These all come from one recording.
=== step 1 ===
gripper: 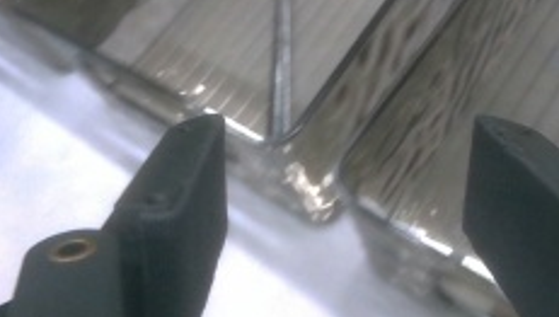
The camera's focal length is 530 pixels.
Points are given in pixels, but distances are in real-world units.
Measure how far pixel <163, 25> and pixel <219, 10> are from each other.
Looks like 3.4 centimeters.
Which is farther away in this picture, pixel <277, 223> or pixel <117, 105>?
Pixel <117, 105> is farther.
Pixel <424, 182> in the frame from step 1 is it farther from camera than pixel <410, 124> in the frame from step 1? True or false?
True
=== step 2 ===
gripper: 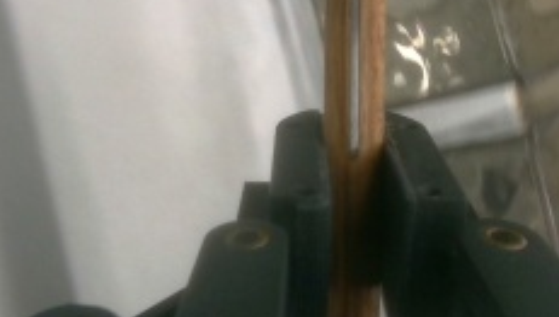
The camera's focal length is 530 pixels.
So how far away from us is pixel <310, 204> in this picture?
Approximately 7.5 centimeters.
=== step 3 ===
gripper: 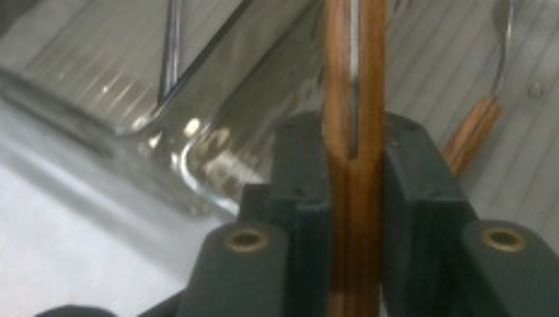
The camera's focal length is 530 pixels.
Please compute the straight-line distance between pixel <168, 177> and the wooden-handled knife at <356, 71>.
My estimate is 12.2 centimeters.
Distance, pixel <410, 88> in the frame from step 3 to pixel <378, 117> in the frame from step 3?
Somewhere around 15.9 centimeters.
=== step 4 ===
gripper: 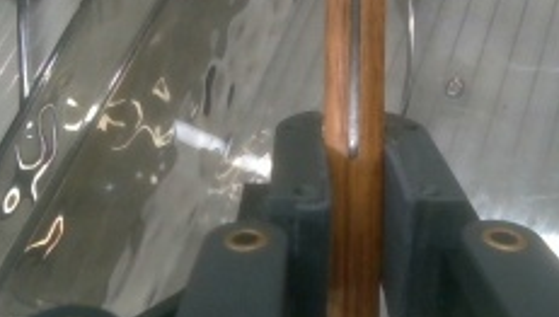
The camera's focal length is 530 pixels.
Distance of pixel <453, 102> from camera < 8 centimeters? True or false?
False
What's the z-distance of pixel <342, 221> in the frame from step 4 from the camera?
9.1 centimeters, roughly.
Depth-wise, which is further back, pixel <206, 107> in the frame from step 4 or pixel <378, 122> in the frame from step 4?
pixel <206, 107> in the frame from step 4
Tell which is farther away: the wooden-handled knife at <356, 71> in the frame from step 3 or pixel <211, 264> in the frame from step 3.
That's the wooden-handled knife at <356, 71> in the frame from step 3.
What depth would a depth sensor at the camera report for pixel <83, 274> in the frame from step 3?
Looks like 23.2 centimeters.
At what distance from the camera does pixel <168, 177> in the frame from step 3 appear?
About 19.8 centimeters.
